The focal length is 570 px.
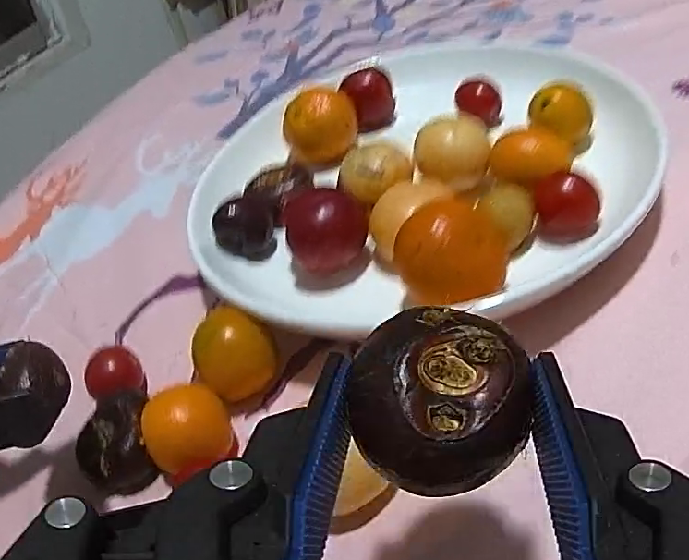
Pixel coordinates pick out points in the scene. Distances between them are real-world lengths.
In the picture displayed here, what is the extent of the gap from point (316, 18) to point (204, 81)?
15.6cm

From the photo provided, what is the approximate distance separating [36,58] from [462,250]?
146.6cm

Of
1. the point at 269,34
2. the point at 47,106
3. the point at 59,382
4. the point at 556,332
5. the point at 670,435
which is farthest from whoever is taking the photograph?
the point at 47,106

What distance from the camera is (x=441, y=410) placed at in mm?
105

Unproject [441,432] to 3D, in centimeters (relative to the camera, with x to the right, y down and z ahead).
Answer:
(1.7, 2.9, 10.4)

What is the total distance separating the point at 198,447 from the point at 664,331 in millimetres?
184

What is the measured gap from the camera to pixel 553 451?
0.093 metres

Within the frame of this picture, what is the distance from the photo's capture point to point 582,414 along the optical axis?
9.6 cm

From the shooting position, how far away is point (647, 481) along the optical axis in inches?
2.85

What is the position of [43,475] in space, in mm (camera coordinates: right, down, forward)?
(-150, 97, 240)

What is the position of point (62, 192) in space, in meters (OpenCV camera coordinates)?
(-0.250, -0.069, 0.451)

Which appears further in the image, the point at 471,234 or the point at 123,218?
the point at 123,218

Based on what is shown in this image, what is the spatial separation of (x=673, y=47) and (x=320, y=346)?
14.28 inches

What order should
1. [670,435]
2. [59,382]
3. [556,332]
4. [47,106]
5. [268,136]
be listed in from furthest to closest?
[47,106]
[268,136]
[556,332]
[59,382]
[670,435]

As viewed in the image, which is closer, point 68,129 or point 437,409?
point 437,409

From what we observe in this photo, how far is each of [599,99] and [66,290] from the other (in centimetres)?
35.4

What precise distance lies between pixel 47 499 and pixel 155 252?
0.170 m

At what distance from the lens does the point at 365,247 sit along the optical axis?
0.281m

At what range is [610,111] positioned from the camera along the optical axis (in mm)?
283

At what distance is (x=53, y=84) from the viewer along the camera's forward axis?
4.214 ft

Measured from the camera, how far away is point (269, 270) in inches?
11.35

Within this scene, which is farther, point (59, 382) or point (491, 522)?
point (59, 382)

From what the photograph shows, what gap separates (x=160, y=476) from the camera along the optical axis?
22.4 centimetres
